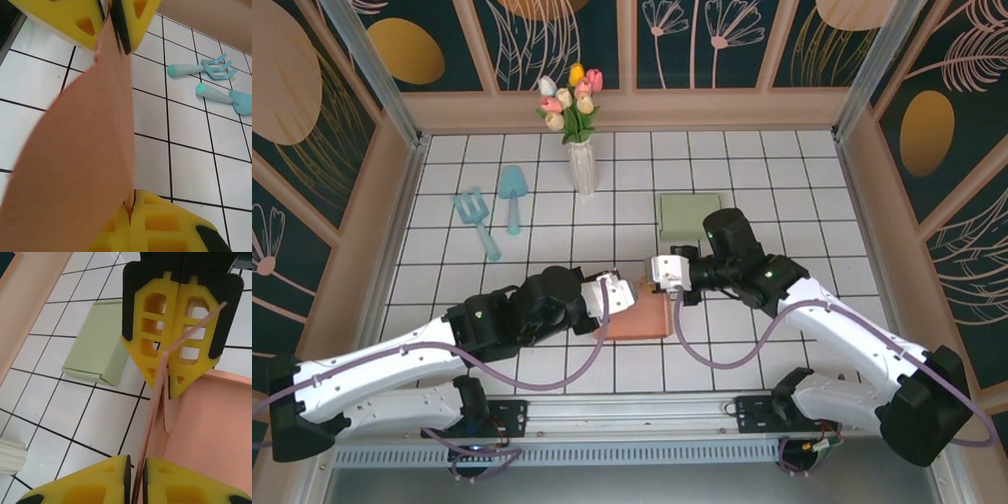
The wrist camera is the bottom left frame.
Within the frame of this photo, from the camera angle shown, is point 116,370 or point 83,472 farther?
point 116,370

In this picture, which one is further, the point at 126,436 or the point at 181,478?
the point at 126,436

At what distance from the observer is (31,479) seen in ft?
1.442

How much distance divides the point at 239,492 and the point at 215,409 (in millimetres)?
172

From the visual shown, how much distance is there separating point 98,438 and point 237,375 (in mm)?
257

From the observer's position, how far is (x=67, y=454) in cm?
42.0

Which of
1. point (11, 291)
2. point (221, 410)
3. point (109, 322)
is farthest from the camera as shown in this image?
point (11, 291)

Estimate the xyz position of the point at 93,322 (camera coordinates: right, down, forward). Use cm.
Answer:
(-6.0, -10.3, 46.7)

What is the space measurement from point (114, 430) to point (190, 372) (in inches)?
11.02

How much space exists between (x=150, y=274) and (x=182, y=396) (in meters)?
0.145

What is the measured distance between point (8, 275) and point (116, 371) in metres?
0.434

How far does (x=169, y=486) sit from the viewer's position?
68mm

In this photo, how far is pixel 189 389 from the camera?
0.234m

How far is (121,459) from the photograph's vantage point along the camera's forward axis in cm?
8.7

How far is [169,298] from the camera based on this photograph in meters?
0.113

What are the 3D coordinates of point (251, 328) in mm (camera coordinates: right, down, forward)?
(175, -68, 341)

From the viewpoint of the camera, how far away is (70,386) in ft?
1.602

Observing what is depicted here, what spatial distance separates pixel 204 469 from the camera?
22.9 cm

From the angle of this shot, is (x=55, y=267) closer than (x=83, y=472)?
No

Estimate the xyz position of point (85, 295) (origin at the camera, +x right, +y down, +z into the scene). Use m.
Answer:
(-0.097, -0.196, 0.599)

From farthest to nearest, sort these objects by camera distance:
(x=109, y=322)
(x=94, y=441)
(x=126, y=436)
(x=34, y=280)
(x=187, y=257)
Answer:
(x=34, y=280) → (x=109, y=322) → (x=94, y=441) → (x=126, y=436) → (x=187, y=257)

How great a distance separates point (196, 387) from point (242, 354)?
0.466ft

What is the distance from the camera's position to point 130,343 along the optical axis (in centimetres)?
13.2
